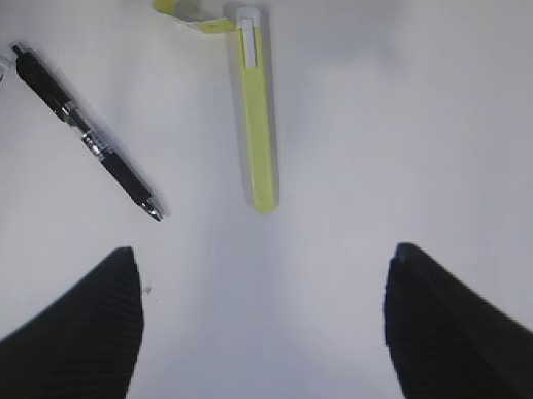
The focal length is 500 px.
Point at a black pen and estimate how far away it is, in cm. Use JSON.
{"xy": [30, 70], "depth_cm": 33.0}
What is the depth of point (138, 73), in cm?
33.1
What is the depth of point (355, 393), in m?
0.34
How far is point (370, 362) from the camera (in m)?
0.33
